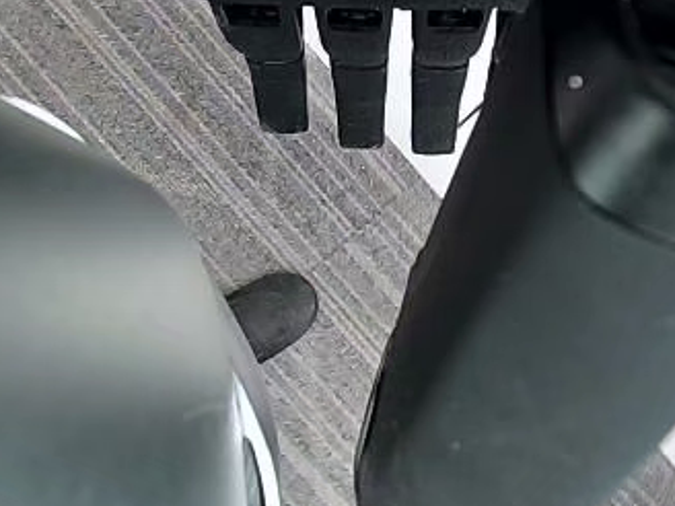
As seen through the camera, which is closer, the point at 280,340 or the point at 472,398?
the point at 472,398

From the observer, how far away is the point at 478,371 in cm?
5.8

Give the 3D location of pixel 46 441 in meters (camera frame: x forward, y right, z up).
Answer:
(0.065, -0.027, -0.018)

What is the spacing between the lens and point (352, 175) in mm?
610

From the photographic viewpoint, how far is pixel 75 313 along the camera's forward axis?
0.243 feet

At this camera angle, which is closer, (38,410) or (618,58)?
(618,58)

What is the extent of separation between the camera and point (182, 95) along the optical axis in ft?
1.971

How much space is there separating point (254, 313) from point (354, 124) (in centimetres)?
40.3

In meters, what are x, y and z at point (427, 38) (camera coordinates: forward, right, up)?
(0.112, 0.017, 0.041)

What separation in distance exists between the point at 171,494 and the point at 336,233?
0.548 metres

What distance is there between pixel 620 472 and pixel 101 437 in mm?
49

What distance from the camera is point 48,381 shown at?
0.067m

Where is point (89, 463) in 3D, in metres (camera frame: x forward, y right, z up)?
(0.052, -0.019, -0.016)

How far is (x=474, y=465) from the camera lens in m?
0.067

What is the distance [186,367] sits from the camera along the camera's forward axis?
0.214ft

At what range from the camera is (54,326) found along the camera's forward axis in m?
0.071

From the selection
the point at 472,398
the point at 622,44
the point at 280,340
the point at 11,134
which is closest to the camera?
the point at 622,44

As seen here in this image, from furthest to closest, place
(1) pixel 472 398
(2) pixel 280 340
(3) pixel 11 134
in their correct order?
(2) pixel 280 340
(3) pixel 11 134
(1) pixel 472 398

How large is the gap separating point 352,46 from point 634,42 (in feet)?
0.298

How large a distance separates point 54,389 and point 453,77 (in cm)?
10.2

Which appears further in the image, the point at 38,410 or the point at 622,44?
the point at 38,410

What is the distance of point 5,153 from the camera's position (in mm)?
81

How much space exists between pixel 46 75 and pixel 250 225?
0.763 feet
